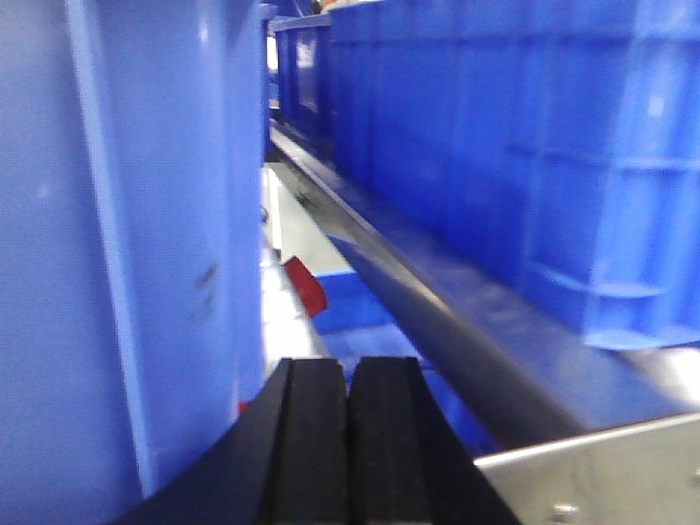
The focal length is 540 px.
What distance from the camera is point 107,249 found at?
130 millimetres

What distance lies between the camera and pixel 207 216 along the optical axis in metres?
0.145

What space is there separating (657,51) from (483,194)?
0.120 metres

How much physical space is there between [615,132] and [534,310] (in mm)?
95

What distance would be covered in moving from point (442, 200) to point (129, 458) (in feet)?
0.839

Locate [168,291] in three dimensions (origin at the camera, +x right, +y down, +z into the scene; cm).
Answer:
(-4.5, 1.4, 14.4)

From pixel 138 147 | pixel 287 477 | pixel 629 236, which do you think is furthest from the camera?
pixel 629 236

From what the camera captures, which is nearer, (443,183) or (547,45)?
(547,45)

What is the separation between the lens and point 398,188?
0.429m

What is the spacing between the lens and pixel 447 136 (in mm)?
341

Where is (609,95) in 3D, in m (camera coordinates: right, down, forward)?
(0.110, -0.058, 0.220)

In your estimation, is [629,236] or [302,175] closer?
[629,236]

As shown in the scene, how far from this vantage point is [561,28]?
0.774 feet

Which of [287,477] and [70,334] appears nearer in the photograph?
[287,477]

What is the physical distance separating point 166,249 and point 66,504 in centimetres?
8.8

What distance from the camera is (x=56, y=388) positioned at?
145 mm

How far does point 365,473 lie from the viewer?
0.243 feet

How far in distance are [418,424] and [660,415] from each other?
163 mm

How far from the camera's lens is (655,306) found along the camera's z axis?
9.95 inches

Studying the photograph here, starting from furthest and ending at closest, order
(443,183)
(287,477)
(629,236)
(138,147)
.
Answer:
(443,183) → (629,236) → (138,147) → (287,477)

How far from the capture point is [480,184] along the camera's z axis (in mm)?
316

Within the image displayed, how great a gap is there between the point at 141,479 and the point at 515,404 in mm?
151

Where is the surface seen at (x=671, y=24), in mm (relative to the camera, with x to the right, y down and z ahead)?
(126, -80, 205)
